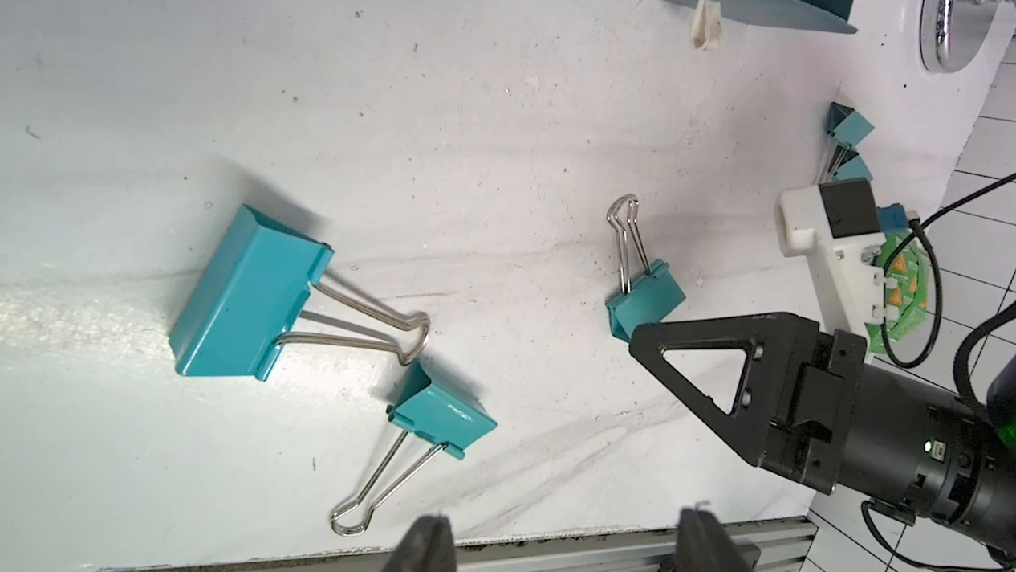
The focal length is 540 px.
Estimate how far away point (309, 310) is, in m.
0.216
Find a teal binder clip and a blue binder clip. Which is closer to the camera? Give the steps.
Teal binder clip: pixel (270, 263), depth ~ 18.3 cm
Blue binder clip: pixel (430, 411), depth ~ 25.2 cm
Comparison: 18.3 < 25.2
Closer to the camera: teal binder clip
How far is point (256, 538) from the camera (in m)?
0.230
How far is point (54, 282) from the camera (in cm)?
16.3
